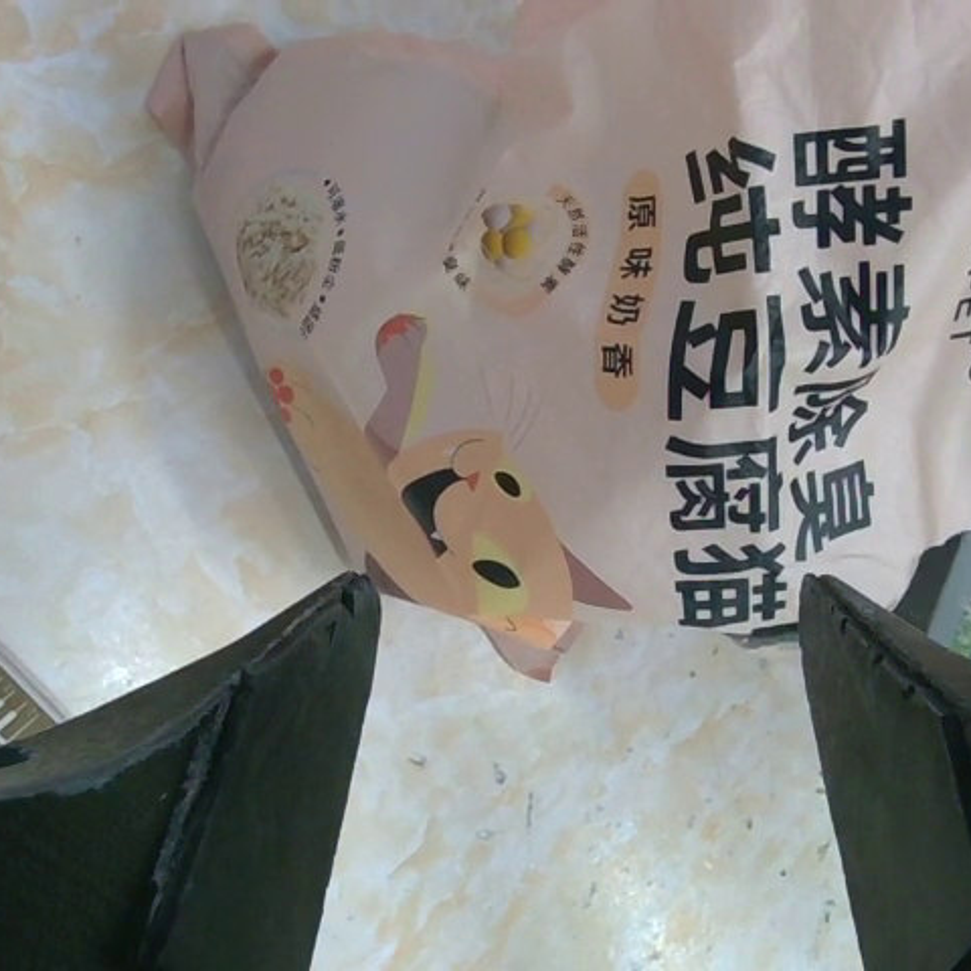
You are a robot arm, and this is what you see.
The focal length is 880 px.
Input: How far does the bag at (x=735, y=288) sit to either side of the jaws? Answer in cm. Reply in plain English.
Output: Roughly 3.1 cm to the right.
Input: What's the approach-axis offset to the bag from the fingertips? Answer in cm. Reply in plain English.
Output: Close to 6.7 cm.
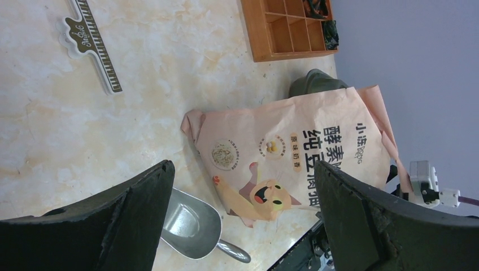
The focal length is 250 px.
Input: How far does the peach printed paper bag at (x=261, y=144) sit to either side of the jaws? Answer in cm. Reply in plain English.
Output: Roughly 2.6 cm to the right.
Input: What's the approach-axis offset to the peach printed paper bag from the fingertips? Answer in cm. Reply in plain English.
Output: Close to 13.4 cm.
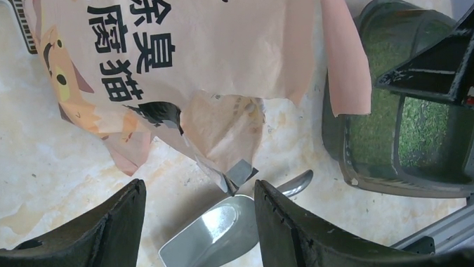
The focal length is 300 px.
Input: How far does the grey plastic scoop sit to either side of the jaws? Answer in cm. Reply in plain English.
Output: Roughly 2.8 cm to the right.
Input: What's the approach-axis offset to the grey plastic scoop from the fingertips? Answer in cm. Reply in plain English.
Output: Close to 9.4 cm.
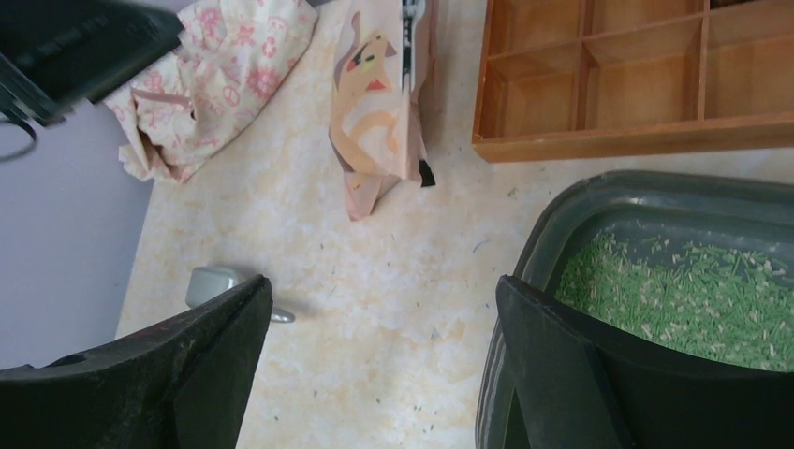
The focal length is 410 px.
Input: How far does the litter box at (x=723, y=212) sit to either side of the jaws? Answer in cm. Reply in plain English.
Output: Roughly 17.9 cm to the right.
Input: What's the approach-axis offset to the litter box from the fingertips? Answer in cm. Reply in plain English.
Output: Close to 6.3 cm.
